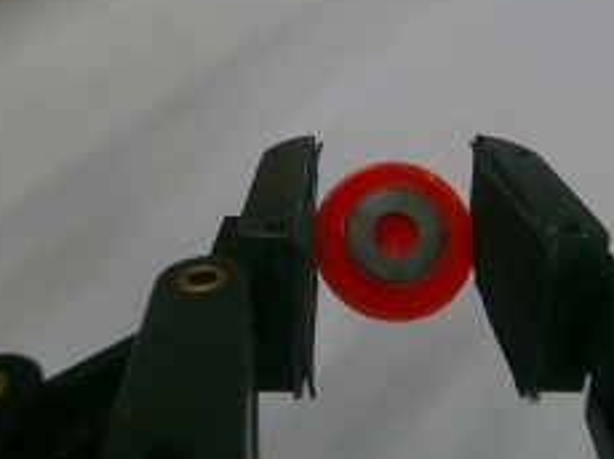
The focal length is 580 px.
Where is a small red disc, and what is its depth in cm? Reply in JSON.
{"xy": [396, 294], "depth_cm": 8.9}
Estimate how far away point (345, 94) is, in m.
0.208
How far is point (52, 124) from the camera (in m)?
0.192
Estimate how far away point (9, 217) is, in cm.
17.5
